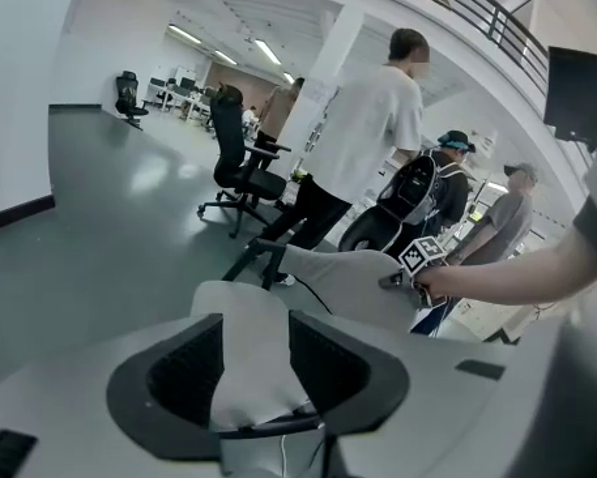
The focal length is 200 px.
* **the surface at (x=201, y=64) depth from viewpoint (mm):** 4253
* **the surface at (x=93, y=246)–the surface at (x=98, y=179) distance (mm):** 805
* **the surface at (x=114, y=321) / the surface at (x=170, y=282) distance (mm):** 368
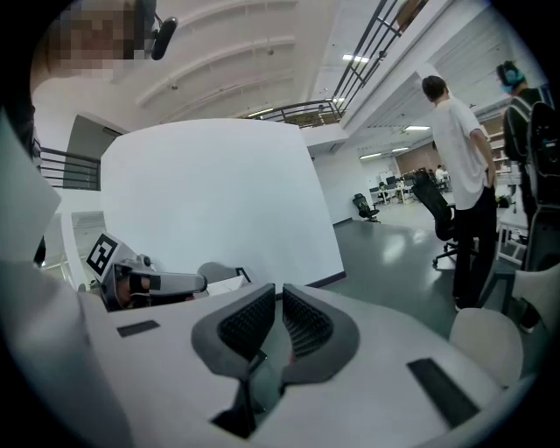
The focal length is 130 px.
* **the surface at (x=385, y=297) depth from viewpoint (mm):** 990
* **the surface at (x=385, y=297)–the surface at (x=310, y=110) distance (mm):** 4421
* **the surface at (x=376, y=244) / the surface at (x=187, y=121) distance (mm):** 3642
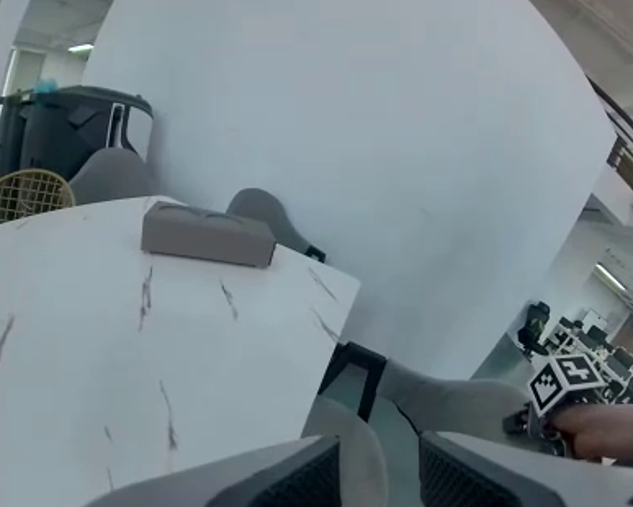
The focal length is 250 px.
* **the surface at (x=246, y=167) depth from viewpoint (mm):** 1455
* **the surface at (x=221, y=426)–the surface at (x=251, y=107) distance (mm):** 1566
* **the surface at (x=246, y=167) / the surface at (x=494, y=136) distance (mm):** 1326
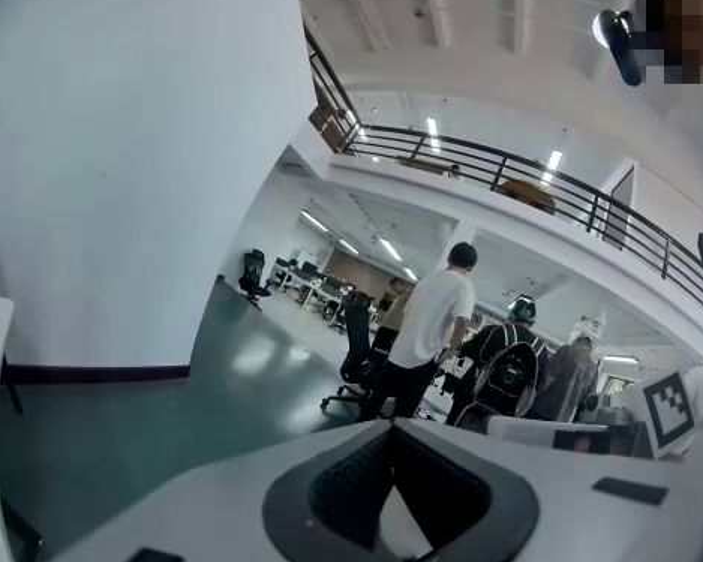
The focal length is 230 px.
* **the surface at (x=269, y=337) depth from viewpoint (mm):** 2842
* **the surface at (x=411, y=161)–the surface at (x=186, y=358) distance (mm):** 3542
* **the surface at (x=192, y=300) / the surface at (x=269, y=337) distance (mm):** 1685
